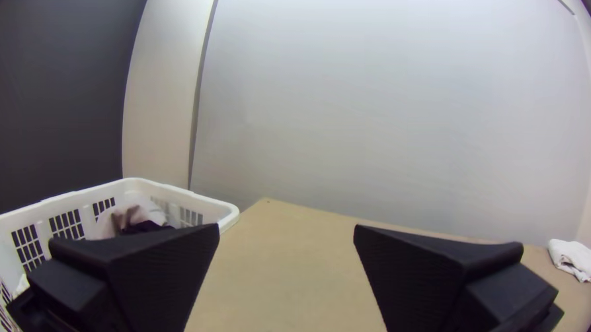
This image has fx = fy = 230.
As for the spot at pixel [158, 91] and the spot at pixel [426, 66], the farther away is the spot at pixel [158, 91].
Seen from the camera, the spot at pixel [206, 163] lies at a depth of 80 cm.
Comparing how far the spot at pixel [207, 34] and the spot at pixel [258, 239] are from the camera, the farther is the spot at pixel [207, 34].
